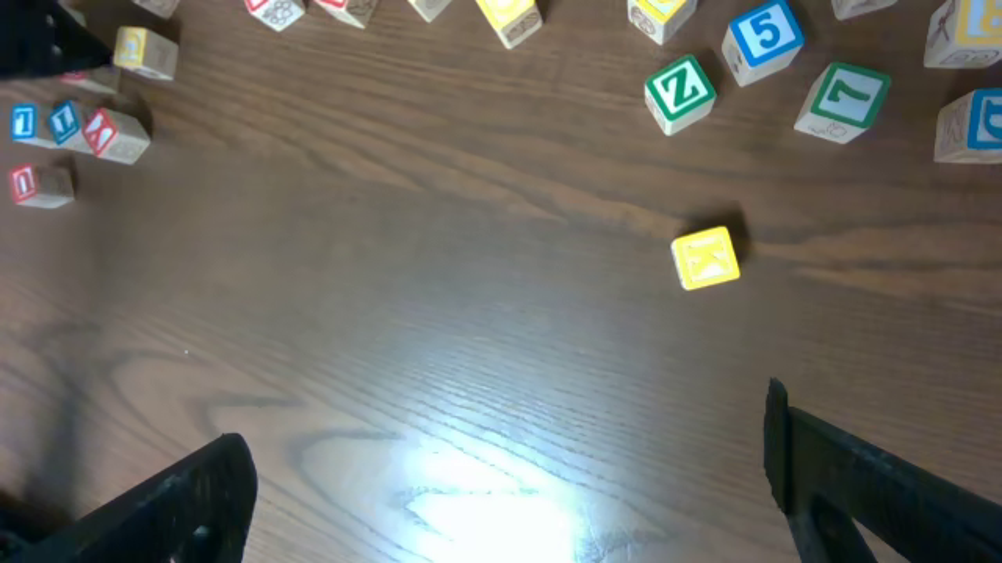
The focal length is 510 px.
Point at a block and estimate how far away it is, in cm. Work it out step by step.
Position in the image: (839, 110)
Edge pixels: (812, 87), (875, 119)
Size in the image = √((875 - 812)² + (119 - 87)²) = 71 px
Actual size ≈ 3.5 cm
Depth = focal length × actual size / size in the image = 510 × 3.5 / 71 = 25.1 cm
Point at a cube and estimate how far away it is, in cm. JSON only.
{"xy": [680, 94], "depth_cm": 28.9}
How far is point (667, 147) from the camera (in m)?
0.320
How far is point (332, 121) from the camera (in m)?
0.387
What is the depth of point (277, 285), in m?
0.402
